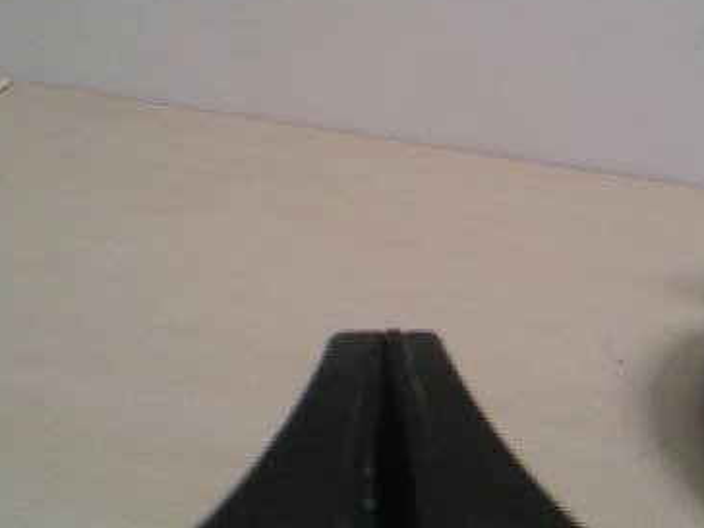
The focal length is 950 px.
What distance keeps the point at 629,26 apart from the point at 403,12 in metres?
0.154

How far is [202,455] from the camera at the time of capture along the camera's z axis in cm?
41.5

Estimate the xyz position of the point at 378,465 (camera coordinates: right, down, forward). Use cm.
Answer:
(0.3, 1.9, 9.3)

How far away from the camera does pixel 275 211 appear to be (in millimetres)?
596

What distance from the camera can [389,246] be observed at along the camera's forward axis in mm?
574

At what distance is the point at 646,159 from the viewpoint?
68.7cm

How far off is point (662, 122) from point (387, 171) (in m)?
0.200

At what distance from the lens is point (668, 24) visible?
623 millimetres

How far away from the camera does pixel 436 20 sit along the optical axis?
64.2 cm

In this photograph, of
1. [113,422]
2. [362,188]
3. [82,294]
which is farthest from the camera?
[362,188]

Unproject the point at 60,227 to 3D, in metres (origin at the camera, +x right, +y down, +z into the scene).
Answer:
(-0.167, -0.022, 0.556)

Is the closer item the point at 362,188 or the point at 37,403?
the point at 37,403

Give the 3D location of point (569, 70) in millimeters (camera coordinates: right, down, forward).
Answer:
(153, -135, 653)

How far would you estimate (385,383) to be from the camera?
0.102 metres

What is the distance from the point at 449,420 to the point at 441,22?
58.0 centimetres

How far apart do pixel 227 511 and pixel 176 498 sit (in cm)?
32.9

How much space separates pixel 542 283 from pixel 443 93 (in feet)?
0.606

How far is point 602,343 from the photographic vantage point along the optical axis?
512 mm

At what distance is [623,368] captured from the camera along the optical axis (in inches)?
19.52

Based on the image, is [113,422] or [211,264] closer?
[113,422]

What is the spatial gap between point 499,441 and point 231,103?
636 mm

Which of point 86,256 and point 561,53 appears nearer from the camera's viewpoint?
point 86,256

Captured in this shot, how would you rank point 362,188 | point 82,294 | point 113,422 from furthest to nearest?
point 362,188 → point 82,294 → point 113,422
